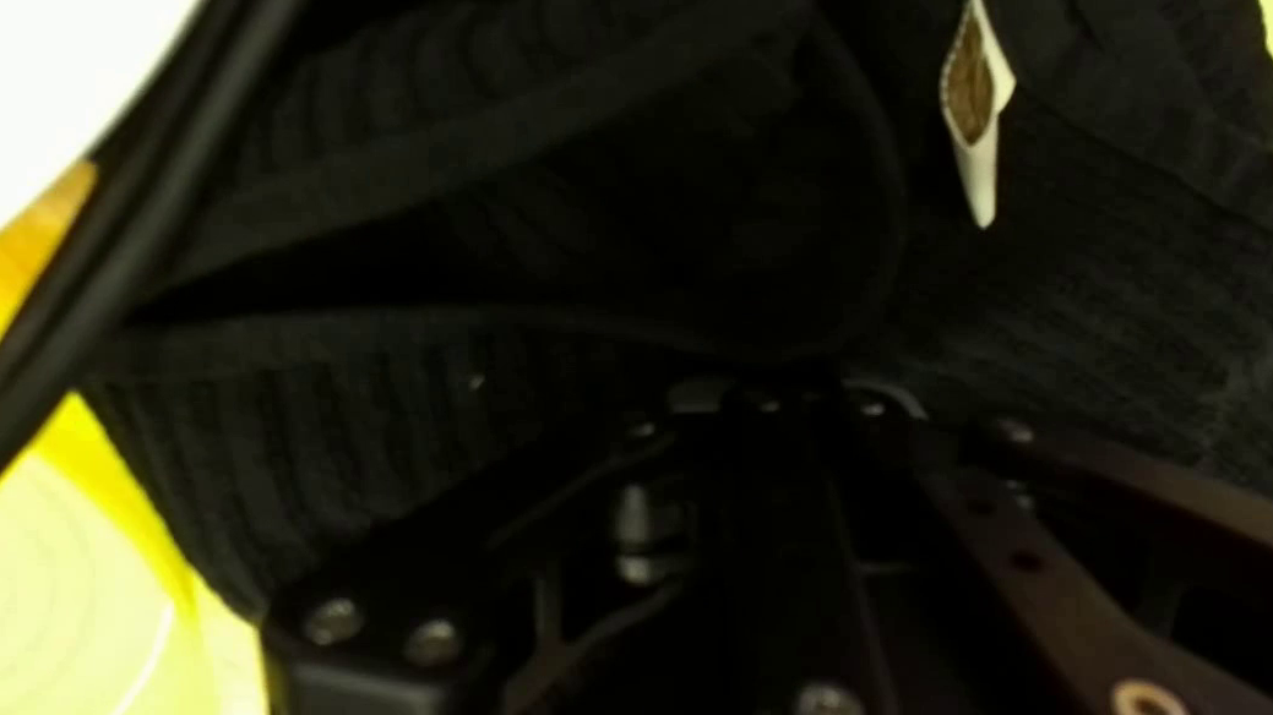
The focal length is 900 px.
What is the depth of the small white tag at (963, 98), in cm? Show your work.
True size ≈ 1.2 cm
Edges: (940, 95), (1005, 105)
Apparent size = sqrt((1005 - 940)^2 + (105 - 95)^2) = 66 px
Distance = focal length * true size / apparent size = 900 * 1.2 / 66 = 16.4 cm
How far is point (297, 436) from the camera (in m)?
0.142
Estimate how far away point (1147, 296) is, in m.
0.164
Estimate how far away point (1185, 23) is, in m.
0.172
